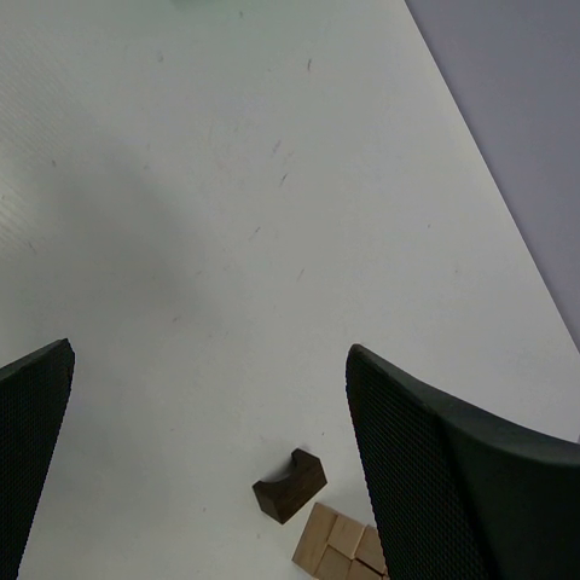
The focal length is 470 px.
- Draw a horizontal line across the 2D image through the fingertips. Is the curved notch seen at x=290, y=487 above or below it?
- The curved notch seen at x=290, y=487 appears below the fingertips in the 2D image.
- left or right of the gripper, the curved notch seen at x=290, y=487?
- That's right.
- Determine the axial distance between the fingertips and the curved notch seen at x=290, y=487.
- 49 mm along the approach axis.
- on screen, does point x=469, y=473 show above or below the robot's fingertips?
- In the image, point x=469, y=473 is below the robot's fingertips.
